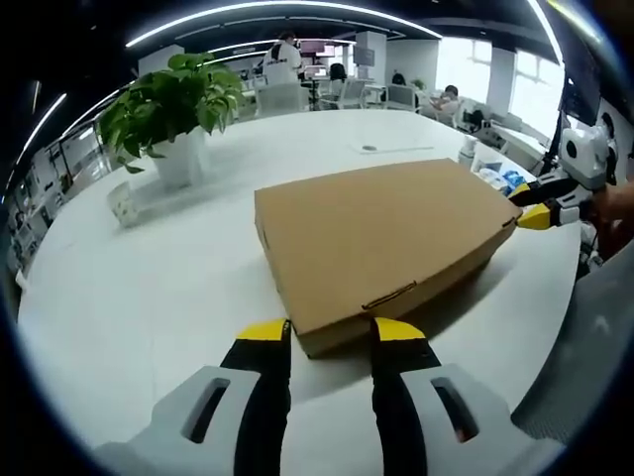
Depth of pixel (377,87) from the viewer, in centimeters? 313.7
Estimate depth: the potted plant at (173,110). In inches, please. 10.4
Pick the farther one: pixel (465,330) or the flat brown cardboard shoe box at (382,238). pixel (465,330)
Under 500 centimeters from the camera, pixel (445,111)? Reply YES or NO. YES.
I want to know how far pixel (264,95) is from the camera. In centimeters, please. 167.6
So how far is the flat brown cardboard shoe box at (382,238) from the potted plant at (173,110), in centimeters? 41.1
